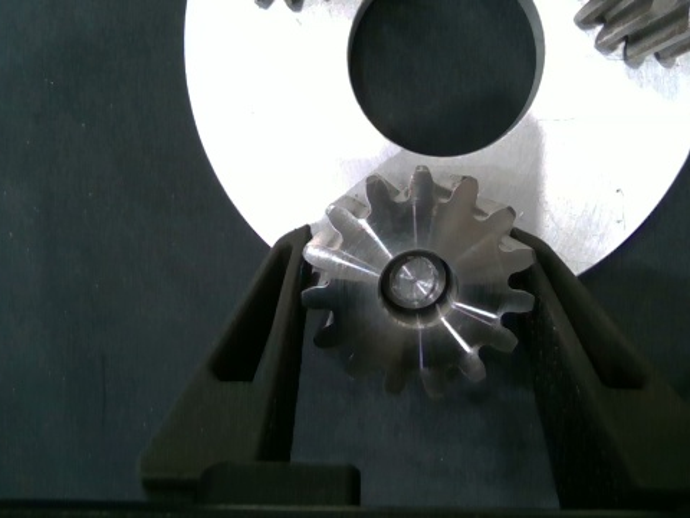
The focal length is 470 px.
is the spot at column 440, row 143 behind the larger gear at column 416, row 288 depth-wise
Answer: Yes.
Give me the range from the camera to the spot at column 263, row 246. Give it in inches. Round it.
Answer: 5in.
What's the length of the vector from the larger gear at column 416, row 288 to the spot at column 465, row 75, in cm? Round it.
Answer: 6cm.
